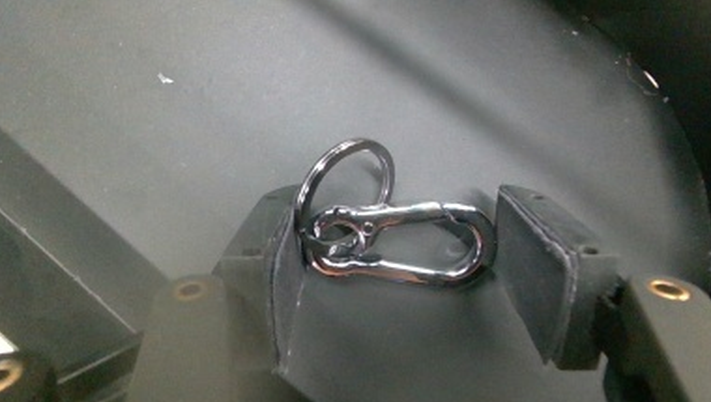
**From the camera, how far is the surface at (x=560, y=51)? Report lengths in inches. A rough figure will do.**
5

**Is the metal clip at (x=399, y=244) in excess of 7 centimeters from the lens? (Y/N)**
Y.

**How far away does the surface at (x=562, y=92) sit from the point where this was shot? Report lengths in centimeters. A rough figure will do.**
12

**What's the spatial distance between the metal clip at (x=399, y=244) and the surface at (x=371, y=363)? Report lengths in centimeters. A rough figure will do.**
4

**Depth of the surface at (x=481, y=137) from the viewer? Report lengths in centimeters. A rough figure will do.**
11

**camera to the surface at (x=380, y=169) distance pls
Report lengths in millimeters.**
111

